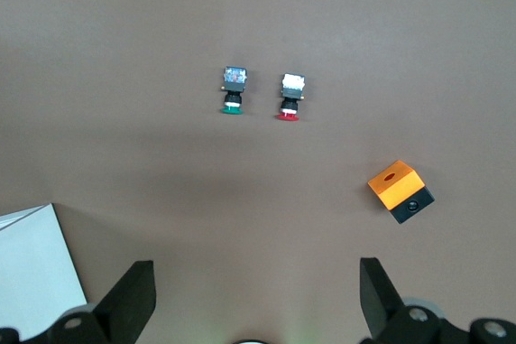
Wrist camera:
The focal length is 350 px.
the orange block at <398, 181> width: 7.0 centimeters
